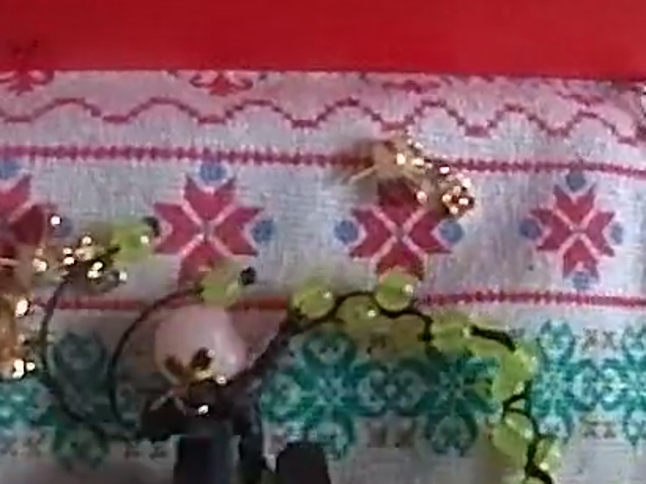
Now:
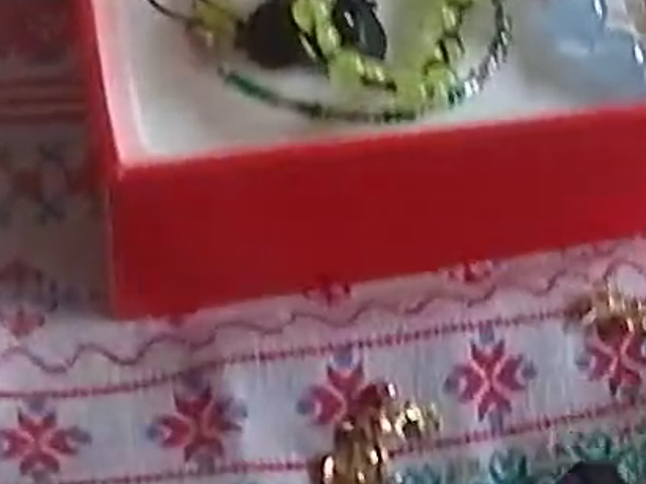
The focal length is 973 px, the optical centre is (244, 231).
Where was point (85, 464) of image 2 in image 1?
out of view
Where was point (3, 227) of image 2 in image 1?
out of view
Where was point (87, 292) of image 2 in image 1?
out of view
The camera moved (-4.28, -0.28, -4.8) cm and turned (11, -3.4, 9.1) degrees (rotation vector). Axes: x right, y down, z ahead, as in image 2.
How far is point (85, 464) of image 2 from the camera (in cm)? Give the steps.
Match in image 1: out of view, so can't triangulate
Depth by eye ≈ 16.6 cm
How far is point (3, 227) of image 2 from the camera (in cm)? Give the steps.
Match in image 1: out of view, so can't triangulate
Depth by eye ≈ 19.1 cm
